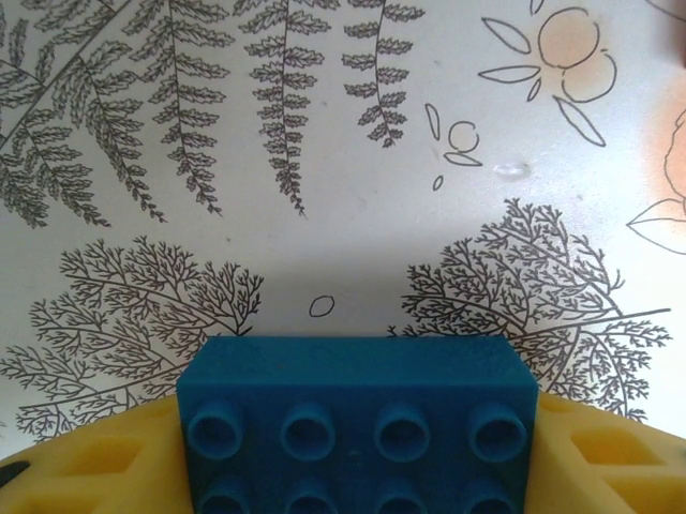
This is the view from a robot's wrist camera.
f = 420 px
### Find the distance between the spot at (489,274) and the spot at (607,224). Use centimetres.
Looks like 2.5 centimetres.

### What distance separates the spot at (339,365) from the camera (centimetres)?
About 8.0 centimetres.

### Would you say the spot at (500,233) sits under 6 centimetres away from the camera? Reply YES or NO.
NO

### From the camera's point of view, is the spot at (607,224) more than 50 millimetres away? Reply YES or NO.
YES

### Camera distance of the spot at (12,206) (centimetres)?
Around 9.1 centimetres.

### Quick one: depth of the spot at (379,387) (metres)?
0.073 metres or so.

